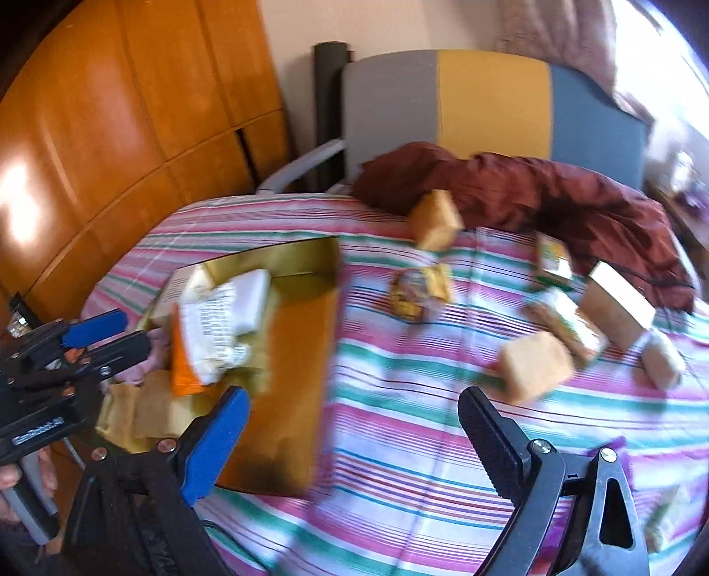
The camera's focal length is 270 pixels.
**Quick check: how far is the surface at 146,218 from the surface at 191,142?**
Estimated: 35.6 cm.

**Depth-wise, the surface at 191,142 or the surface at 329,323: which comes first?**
Closer: the surface at 329,323

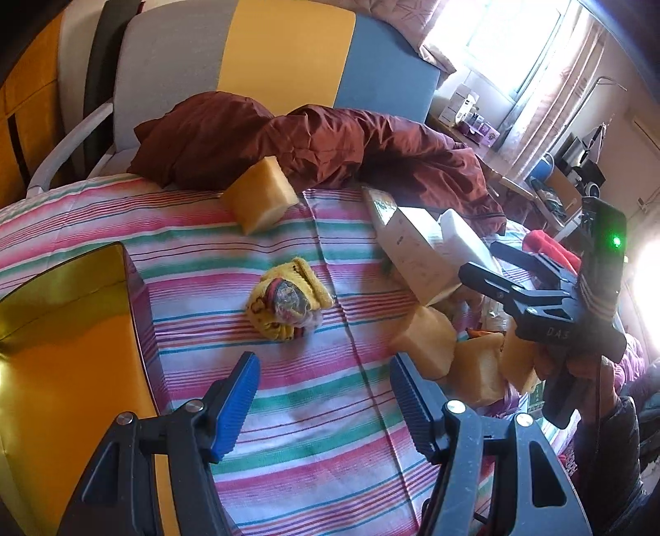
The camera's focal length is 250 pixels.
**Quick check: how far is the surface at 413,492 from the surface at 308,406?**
Estimated: 12.8 cm.

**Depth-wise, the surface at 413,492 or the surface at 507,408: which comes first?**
Closer: the surface at 413,492

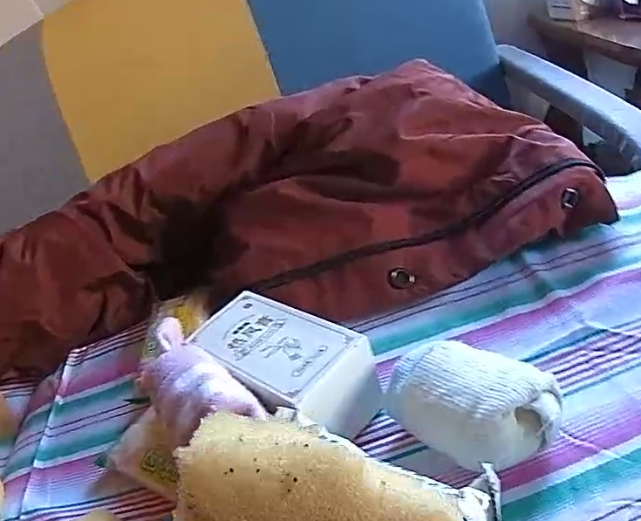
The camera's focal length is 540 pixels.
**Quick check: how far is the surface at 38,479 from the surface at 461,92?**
Estimated: 40.5 cm.

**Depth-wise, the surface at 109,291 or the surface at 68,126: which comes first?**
Closer: the surface at 109,291

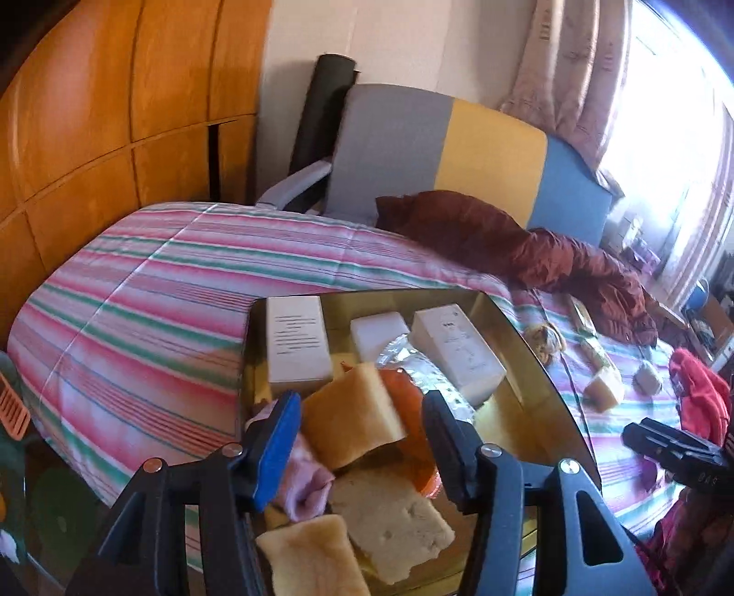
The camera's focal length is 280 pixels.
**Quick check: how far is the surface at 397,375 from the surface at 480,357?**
Estimated: 9.4 cm.

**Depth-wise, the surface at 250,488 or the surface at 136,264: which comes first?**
Closer: the surface at 250,488

